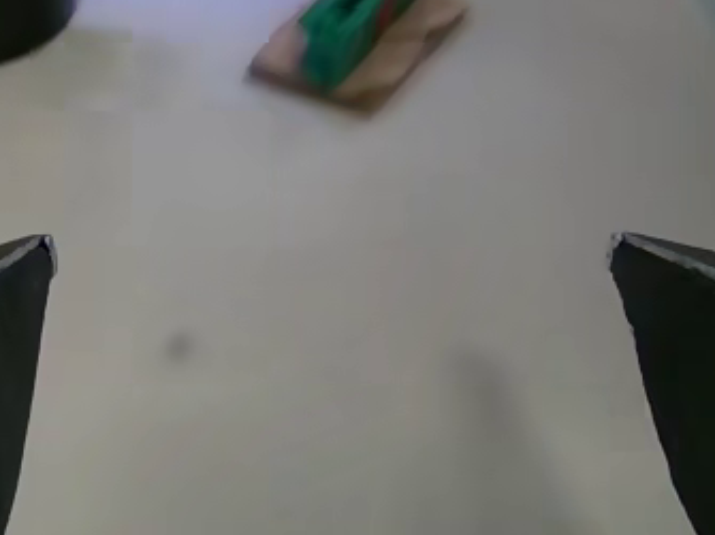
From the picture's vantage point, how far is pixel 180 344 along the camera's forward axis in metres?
0.13

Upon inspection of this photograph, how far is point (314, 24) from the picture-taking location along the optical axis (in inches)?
6.42

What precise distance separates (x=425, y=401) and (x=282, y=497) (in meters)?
0.03

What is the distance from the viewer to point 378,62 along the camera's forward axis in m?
0.18

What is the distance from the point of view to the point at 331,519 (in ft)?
0.38

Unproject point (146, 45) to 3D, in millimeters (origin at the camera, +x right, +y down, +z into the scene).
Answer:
(-45, -47, 172)

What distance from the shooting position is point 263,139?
160 mm

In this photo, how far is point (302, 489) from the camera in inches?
4.62

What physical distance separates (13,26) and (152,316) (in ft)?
0.23

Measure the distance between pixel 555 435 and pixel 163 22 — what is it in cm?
11.6

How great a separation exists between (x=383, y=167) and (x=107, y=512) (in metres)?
0.08

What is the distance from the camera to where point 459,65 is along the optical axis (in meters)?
0.18

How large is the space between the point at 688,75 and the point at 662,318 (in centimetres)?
11.4

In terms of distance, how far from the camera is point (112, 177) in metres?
0.15

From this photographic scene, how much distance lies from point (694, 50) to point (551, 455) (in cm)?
11.6

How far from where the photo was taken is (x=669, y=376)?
9.5 cm

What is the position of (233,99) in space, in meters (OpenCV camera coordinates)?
(-0.025, -0.034, 0.166)

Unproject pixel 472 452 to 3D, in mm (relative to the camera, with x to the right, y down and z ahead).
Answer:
(16, 26, 125)
